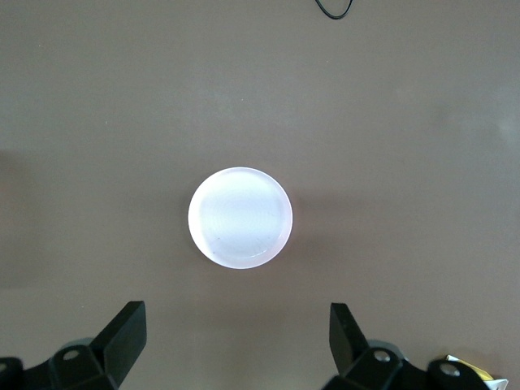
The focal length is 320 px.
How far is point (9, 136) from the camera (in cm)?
54.3
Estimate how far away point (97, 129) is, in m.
0.545
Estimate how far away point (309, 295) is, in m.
0.598
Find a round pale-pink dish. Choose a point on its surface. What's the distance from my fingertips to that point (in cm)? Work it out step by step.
Where the fingertips would meet: pixel (241, 310), depth ~ 16.4 cm
Round pale-pink dish: pixel (240, 217), depth ~ 56.9 cm
Forward = object depth - fingertip depth = 56.9 - 16.4 = 40.5 cm
Right of the fingertips ~ -2.9 cm
Down from the fingertips ~ -2.2 cm
Straight-line distance = sqrt(forward**2 + right**2 + down**2) = sqrt(40.5**2 + (-2.9)**2 + (-2.2)**2) = 40.7 cm
